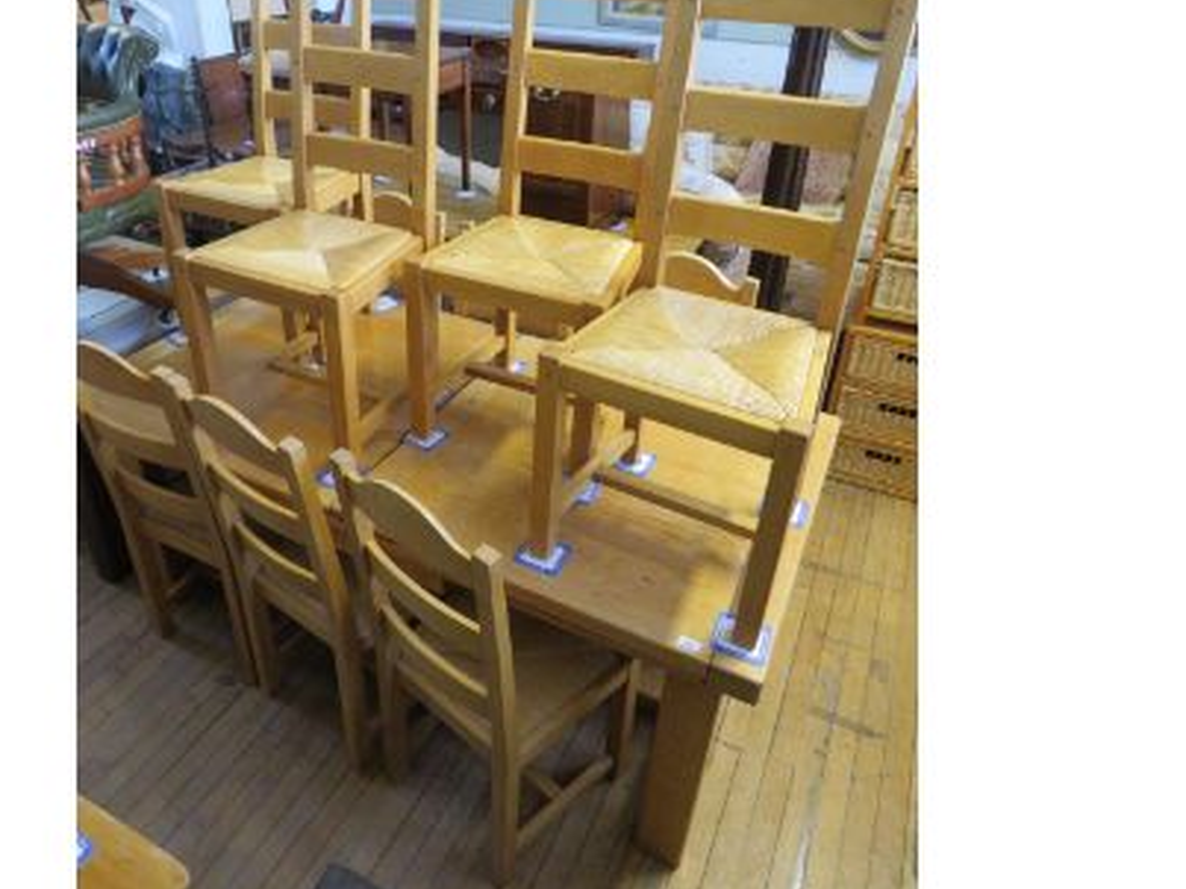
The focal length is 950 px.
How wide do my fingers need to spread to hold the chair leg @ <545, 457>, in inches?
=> about 2.0 in
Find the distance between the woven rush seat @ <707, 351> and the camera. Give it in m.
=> about 1.565 m
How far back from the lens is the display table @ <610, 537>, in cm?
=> about 176.7 cm
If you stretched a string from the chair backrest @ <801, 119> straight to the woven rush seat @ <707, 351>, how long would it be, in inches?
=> about 17.2 in
